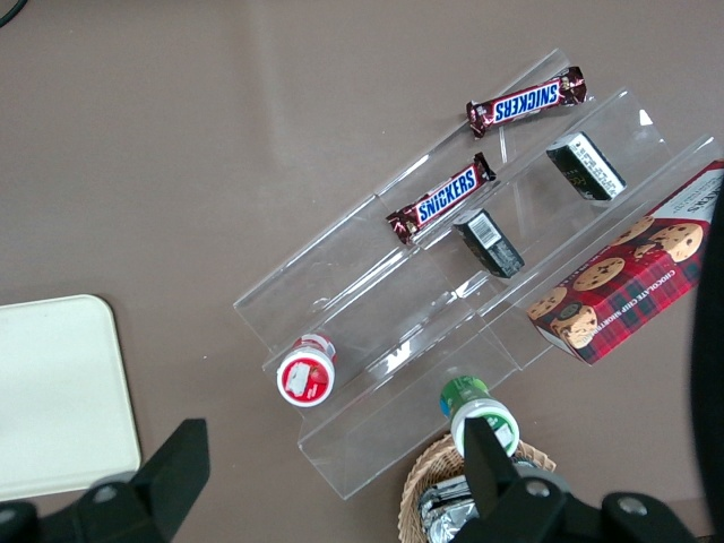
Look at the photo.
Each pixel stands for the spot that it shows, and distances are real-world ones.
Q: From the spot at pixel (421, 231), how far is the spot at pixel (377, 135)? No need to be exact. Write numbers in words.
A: One hundred fifty-one millimetres.
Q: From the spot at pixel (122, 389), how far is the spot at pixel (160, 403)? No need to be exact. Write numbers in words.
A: Fifty millimetres.
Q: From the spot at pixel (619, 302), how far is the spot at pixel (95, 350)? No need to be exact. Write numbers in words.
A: Six hundred millimetres.
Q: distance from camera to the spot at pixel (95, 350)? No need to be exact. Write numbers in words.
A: Five hundred eighty-one millimetres.
